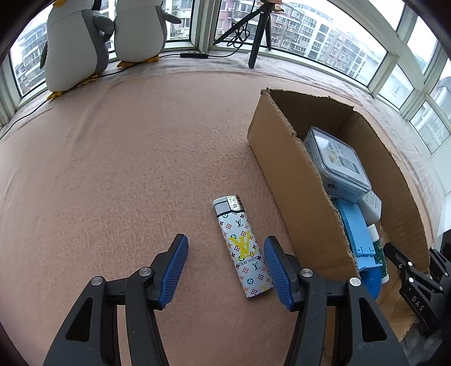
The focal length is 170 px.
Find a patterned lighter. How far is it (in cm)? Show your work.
Pixel: (243, 249)
Edges: (228, 250), (256, 240)
Apparent size = √((256 − 228)² + (250 − 240)²) = 30 px
Actual size ≈ 2.3 cm
Depth = focal length × actual size / apparent size = 170 × 2.3 / 30 = 13.0 cm
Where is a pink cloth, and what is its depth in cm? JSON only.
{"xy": [127, 169], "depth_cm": 15.0}
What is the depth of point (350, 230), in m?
0.12
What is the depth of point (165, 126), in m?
0.18
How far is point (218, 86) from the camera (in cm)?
25.0
